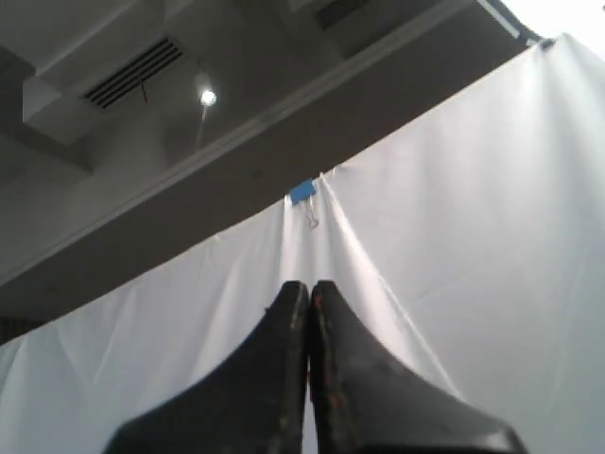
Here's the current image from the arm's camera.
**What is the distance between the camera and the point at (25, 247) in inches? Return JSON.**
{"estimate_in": 145.1}

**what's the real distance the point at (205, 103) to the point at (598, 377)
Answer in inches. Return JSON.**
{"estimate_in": 139.0}

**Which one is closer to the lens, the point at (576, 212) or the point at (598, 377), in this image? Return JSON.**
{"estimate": "point at (598, 377)"}

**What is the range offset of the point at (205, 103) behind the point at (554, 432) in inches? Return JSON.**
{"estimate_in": 125.8}

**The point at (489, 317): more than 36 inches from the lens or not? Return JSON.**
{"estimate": false}

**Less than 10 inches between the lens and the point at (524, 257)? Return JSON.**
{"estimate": false}

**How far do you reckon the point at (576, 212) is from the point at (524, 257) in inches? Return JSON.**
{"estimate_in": 3.8}

